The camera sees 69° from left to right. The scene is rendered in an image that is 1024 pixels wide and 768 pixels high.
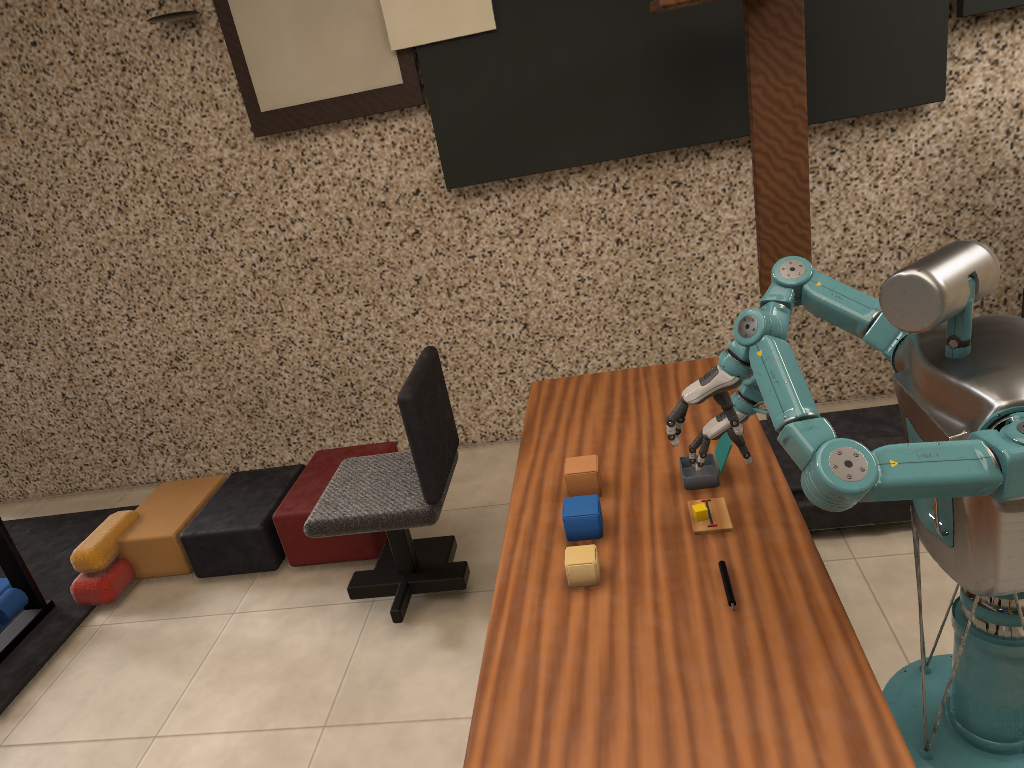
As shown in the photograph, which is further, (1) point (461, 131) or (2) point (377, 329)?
(2) point (377, 329)

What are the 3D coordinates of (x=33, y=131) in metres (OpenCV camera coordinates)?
(-2.266, -1.196, 3.542)

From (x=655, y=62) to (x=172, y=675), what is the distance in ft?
9.977

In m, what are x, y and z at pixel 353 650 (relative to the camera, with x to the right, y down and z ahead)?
(-0.572, 0.962, 2.700)

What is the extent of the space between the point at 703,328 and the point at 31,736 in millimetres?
3170

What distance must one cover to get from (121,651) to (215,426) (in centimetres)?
143.4

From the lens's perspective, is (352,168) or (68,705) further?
(352,168)

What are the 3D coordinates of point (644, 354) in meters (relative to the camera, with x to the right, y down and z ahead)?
(0.657, -0.146, 3.708)

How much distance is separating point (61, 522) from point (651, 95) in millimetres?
3695

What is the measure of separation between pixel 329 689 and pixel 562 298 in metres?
2.011

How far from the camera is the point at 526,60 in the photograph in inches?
122.83

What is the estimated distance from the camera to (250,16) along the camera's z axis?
3.166m

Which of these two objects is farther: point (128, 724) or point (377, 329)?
point (377, 329)

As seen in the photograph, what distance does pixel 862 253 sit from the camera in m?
3.408

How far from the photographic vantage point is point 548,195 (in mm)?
3436

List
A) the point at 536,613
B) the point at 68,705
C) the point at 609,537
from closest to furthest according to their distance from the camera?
the point at 536,613, the point at 609,537, the point at 68,705

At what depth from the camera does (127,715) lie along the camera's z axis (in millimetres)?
2610

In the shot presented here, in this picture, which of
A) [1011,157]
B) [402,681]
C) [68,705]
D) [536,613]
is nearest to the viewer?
[536,613]

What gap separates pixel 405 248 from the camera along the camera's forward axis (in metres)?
3.603

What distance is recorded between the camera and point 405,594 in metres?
2.724

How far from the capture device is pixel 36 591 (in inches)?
125.79

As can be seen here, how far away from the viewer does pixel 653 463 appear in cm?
206.4

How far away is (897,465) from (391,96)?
2761 mm
